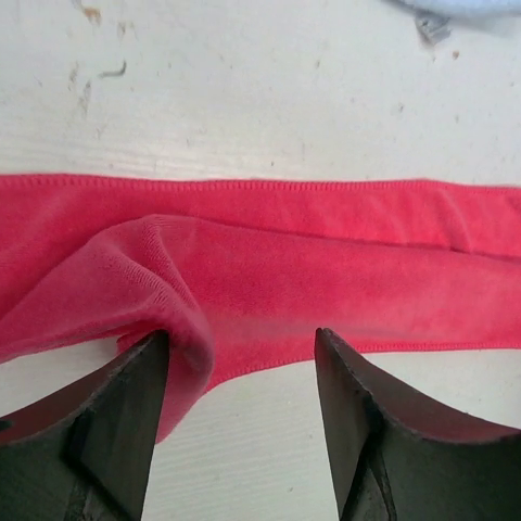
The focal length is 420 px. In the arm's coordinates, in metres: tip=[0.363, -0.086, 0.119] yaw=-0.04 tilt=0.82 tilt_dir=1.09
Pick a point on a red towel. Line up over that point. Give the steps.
Red towel: at (32, 263)
Spot straight below the gripper: (193, 300)
Gap right in the image ≈ -0.071 m
Gap up in the image ≈ 0.015 m
Image right, in the arm's axes = (cos(yaw), sin(yaw)) = (cos(-0.04), sin(-0.04)) = (0.999, -0.040)
Image up, in the arm's axes = (-sin(yaw), cos(yaw)) = (0.040, 0.999)
Move = gap right × image right + gap up × image up = -0.071 × (0.999, -0.040) + 0.015 × (0.040, 0.999) = (-0.070, 0.018) m
Goal = tip + move = (0.363, -0.086) + (-0.070, 0.018) = (0.293, -0.068) m
Distance to move = √((-0.070)² + 0.018²) = 0.072 m
Lined up to begin with (within 0.02 m)? 0.072 ≥ 0.02, so no
